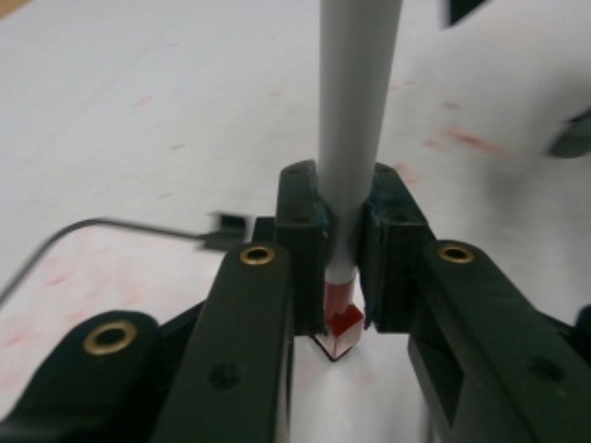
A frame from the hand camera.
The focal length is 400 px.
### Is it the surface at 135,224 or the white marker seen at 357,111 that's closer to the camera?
The white marker seen at 357,111

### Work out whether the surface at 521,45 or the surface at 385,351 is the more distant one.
The surface at 521,45

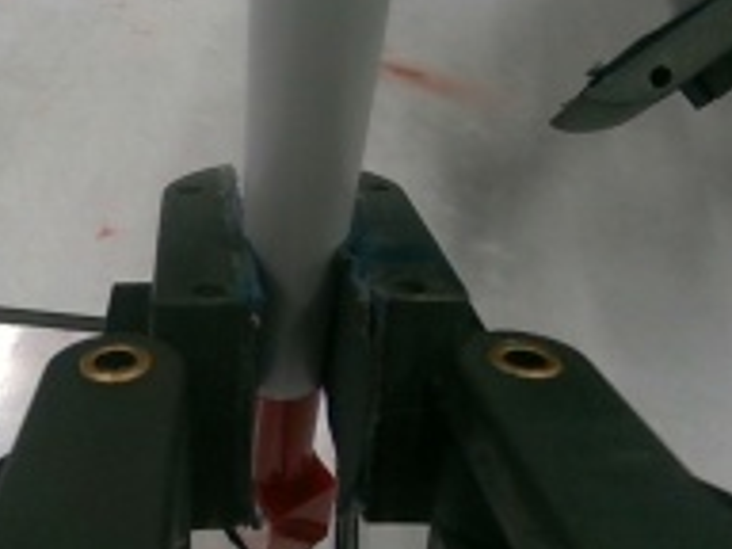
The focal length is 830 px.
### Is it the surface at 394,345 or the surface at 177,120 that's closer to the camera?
The surface at 394,345

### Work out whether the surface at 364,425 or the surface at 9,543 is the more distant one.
The surface at 364,425

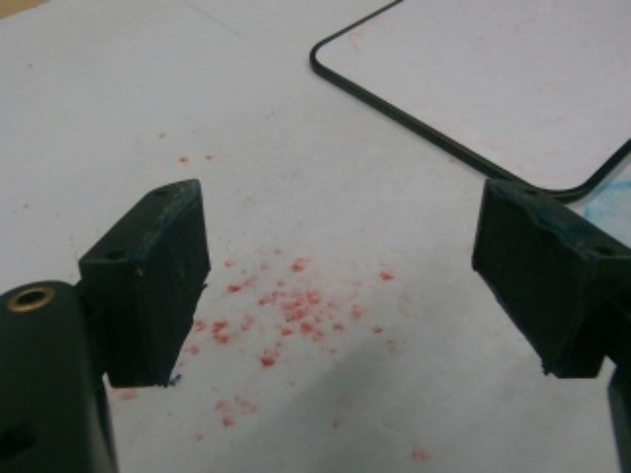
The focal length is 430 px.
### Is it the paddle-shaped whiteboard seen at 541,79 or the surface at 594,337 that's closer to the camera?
The surface at 594,337

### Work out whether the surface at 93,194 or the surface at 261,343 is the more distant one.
The surface at 93,194

